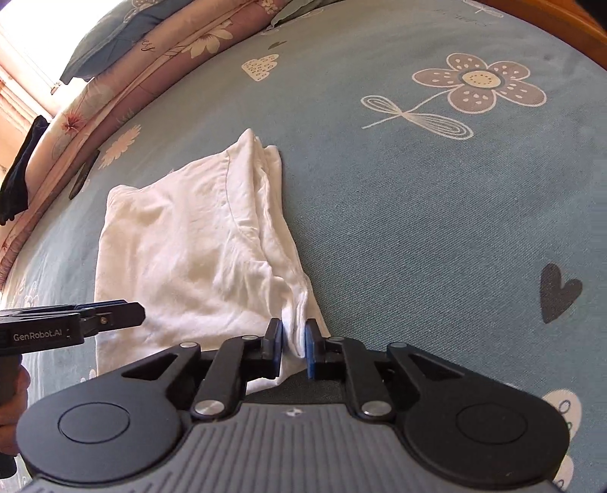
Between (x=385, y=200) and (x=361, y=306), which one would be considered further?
(x=385, y=200)

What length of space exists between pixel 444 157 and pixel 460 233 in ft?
0.242

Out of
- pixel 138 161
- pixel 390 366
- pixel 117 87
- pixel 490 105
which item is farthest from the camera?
pixel 117 87

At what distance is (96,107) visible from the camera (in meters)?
0.576

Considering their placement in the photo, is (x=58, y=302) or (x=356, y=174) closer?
(x=356, y=174)

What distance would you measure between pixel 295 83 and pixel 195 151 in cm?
16.8

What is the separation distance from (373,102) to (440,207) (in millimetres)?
155

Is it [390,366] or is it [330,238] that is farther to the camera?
[330,238]

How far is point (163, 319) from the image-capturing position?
0.202 m

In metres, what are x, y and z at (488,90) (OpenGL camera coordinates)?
(0.211, 0.185, -0.210)

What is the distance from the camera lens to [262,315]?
0.520ft

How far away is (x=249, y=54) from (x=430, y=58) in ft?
1.312

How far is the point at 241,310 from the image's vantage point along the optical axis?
0.548 ft

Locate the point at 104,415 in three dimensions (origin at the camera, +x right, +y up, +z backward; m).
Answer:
(-0.042, -0.034, -0.045)

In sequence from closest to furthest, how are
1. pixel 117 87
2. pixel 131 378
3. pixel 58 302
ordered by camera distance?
1. pixel 131 378
2. pixel 58 302
3. pixel 117 87

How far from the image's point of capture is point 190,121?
1.364 feet

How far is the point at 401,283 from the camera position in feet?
0.563

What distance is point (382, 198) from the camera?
20.5 centimetres

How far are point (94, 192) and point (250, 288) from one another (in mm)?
538

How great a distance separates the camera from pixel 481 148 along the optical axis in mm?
187

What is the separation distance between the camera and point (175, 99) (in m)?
0.532

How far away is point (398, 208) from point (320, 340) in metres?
0.134

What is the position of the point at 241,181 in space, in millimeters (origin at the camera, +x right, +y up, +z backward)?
(-44, 67, -228)
